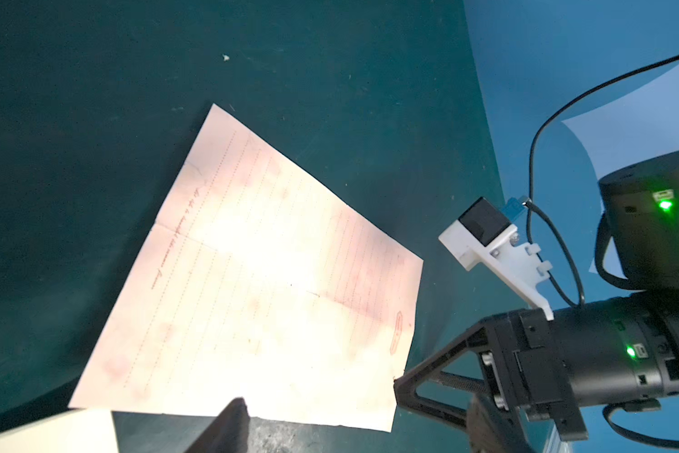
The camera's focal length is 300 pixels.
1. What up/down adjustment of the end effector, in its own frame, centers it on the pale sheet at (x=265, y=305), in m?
down: 0.031
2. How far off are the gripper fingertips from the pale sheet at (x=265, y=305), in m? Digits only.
0.100
